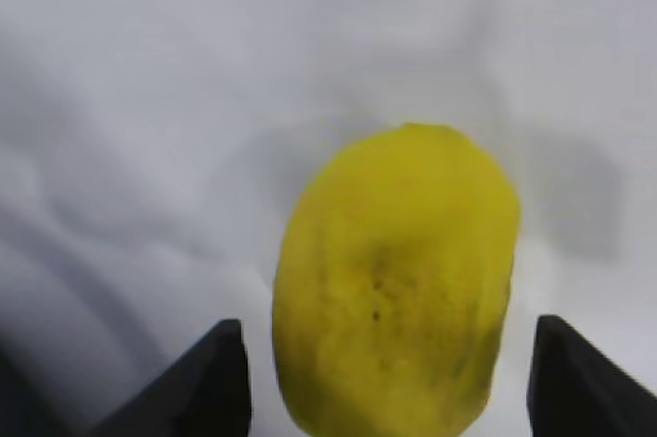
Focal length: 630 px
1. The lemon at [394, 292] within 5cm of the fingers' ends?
yes
